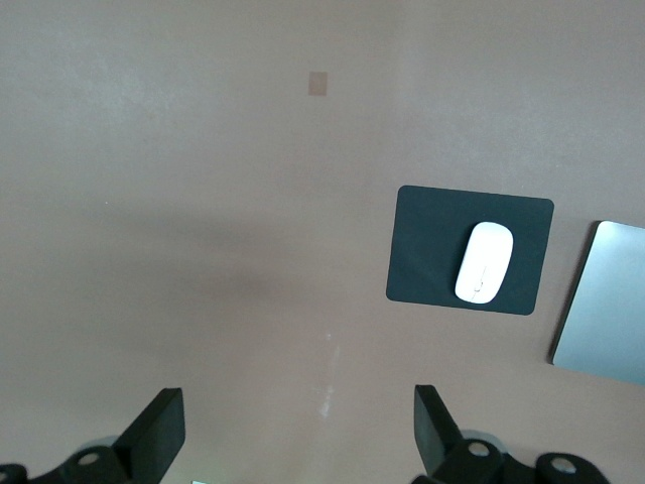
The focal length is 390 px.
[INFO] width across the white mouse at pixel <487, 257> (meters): 0.057
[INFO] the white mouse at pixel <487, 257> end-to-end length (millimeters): 111
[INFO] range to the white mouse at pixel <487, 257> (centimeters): 51.2
